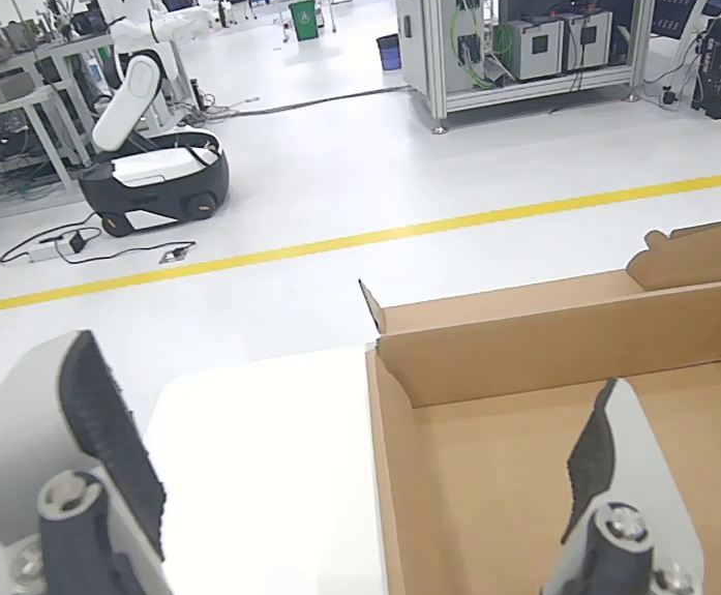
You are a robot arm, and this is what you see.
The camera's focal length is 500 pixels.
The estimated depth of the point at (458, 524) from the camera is 0.3 m.
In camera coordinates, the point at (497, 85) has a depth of 3.0 m.
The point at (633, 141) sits 2.5 m from the camera.
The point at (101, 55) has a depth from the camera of 3.3 m.
